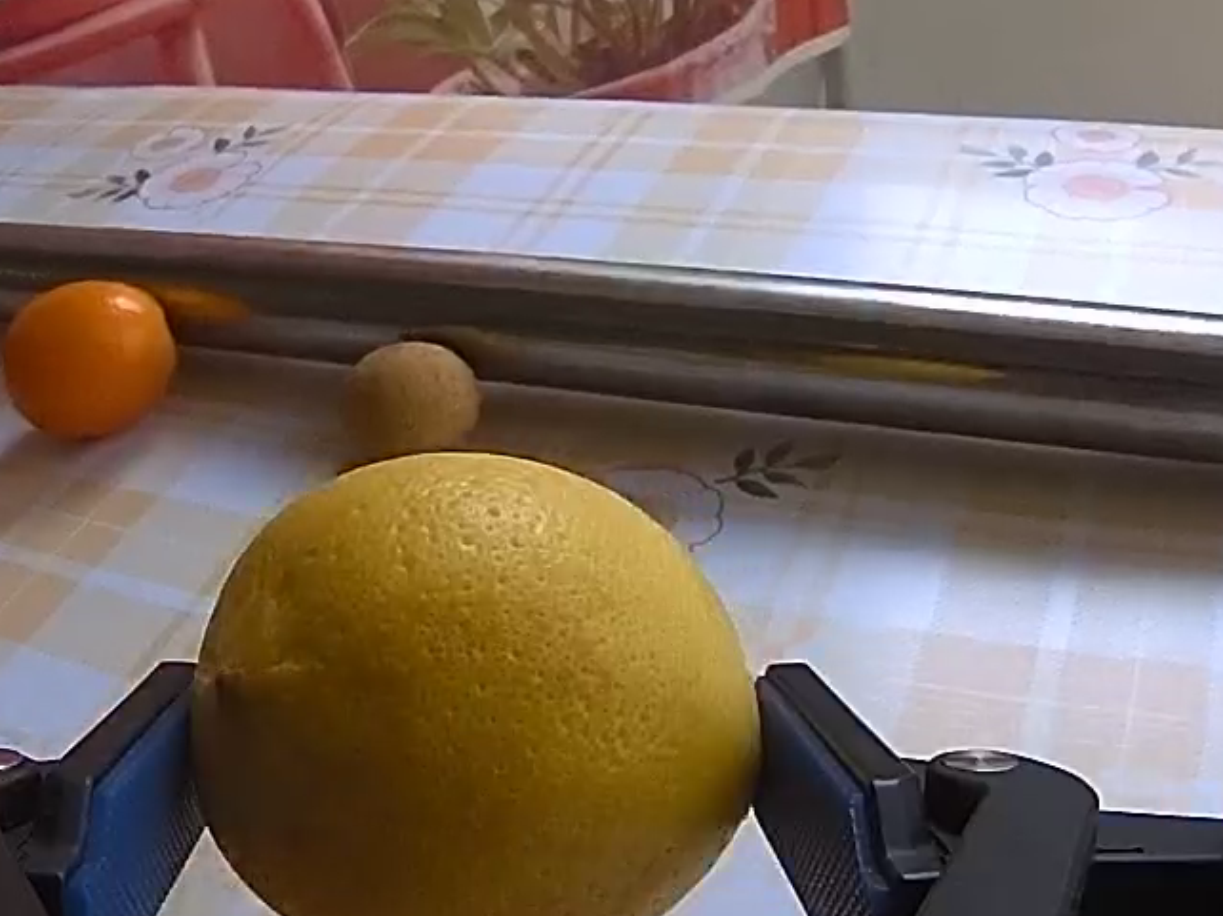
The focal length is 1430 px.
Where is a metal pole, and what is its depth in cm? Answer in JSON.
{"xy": [980, 364], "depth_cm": 24.8}
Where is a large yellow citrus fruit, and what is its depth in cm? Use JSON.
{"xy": [471, 709], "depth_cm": 10.8}
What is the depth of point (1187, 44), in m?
1.183
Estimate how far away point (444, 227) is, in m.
0.378
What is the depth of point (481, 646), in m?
0.110
